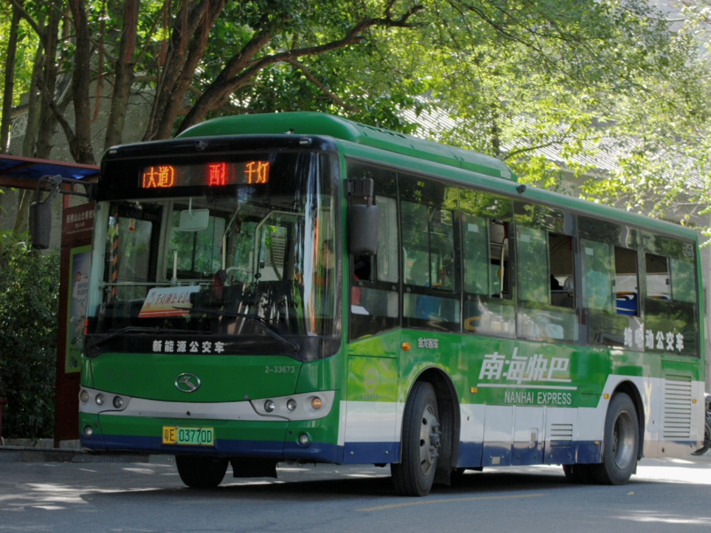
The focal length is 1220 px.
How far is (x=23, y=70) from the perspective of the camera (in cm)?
2918

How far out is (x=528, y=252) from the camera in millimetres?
13028

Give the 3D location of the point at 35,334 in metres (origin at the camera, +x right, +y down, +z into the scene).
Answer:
(-4.75, 1.02, 18.09)

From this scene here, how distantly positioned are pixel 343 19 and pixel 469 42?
2.10 m

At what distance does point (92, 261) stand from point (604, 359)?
645 centimetres

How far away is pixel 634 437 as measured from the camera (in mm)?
15174

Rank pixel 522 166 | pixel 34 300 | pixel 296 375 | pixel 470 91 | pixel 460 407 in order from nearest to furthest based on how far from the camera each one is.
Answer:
pixel 296 375 < pixel 460 407 < pixel 34 300 < pixel 470 91 < pixel 522 166

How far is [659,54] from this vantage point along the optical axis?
20398 mm

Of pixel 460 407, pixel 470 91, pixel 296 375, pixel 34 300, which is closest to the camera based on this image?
pixel 296 375

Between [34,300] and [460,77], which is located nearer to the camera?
[34,300]

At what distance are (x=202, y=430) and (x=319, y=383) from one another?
1.09m

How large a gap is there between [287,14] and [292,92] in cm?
383

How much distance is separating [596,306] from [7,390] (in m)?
8.97

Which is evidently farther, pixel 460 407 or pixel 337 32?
pixel 337 32

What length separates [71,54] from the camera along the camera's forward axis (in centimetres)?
2256

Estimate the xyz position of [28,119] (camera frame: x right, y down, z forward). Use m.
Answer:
(-6.44, -2.90, 24.03)

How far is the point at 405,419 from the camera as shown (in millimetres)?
11015

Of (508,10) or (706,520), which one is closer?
(706,520)

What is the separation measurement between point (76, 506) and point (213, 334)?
178cm

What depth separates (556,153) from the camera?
3474 cm

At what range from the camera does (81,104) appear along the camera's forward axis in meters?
17.9

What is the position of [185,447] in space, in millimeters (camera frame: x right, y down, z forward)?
(-1424, 1515, 10198)

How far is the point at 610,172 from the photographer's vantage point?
3358cm
